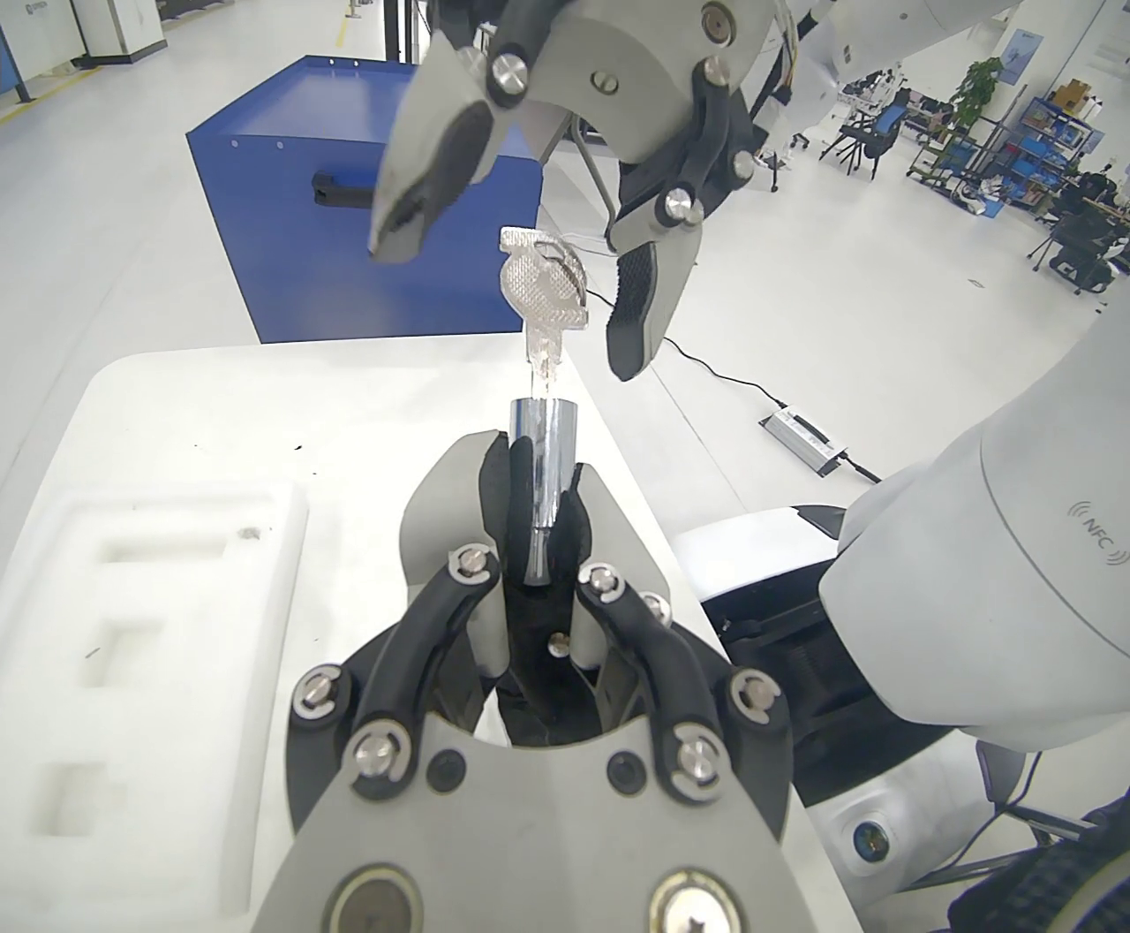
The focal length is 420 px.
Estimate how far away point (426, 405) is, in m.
0.517
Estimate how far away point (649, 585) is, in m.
0.092
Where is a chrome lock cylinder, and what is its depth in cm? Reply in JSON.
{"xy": [544, 459], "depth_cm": 11.6}
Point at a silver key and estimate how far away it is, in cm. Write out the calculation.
Pixel: (544, 292)
Edge pixels: (541, 230), (547, 379)
Size in pixels = √((547 − 541)² + (379 − 230)²) = 149 px
Physical size ≈ 4.4 cm
Depth = focal length × physical size / size in pixels = 420 × 4.4 / 149 = 12.4 cm
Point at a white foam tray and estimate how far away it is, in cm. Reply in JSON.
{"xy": [132, 618], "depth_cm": 29.0}
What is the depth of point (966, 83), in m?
3.880
